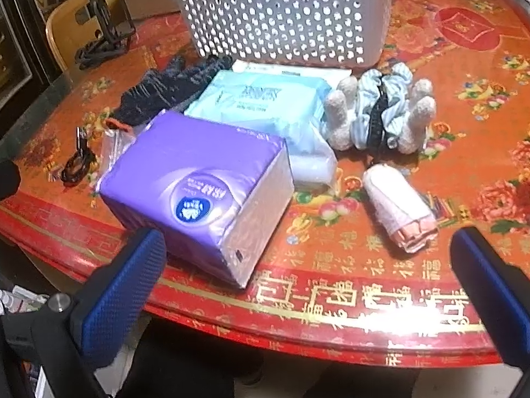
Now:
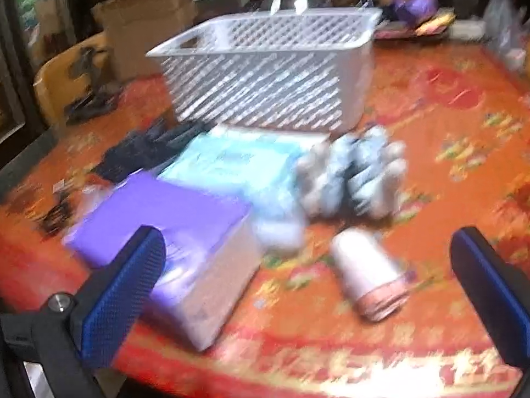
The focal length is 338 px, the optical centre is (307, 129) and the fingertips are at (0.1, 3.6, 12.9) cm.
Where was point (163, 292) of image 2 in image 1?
[203, 234]
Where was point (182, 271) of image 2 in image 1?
[220, 211]
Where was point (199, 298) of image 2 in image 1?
[237, 237]
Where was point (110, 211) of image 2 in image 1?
[137, 152]
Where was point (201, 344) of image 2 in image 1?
[238, 283]
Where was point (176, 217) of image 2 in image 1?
[207, 156]
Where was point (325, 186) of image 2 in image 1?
[354, 121]
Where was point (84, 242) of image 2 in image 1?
[111, 188]
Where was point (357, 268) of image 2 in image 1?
[389, 204]
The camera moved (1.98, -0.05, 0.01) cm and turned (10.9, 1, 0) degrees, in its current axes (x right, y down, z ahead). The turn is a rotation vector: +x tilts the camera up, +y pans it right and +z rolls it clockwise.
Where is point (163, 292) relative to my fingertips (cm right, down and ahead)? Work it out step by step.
Match in image 1: (203, 234)
Lens distortion: too large to triangulate
Estimated depth ≈ 16.1 cm
Right of the camera ≈ -8.0 cm
Down from the camera ≈ 9.1 cm
From the fingertips = (right, down, depth) - fingertips = (-8.0, 9.1, 16.1) - (0.1, 3.6, 12.9) = (-8.1, 5.5, 3.2) cm
If I closed now, would that point be between the fingertips? no
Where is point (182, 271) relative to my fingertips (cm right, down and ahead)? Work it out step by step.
Match in image 1: (220, 211)
Lens distortion: too large to triangulate
Estimated depth ≈ 17.3 cm
Right of the camera ≈ -7.2 cm
Down from the camera ≈ 8.1 cm
From the fingertips = (right, down, depth) - fingertips = (-7.2, 8.1, 17.3) - (0.1, 3.6, 12.9) = (-7.3, 4.5, 4.4) cm
If I closed now, would that point be between the fingertips? no
